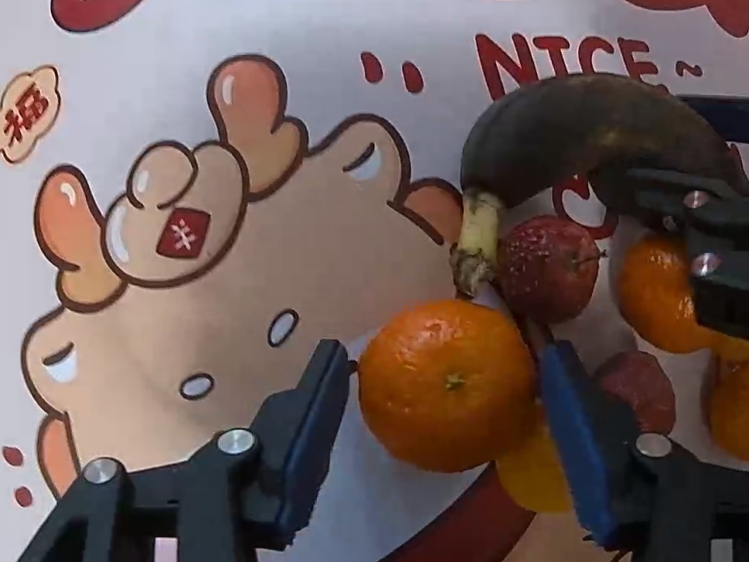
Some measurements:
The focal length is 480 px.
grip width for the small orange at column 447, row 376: 4 cm
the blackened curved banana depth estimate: 14 cm
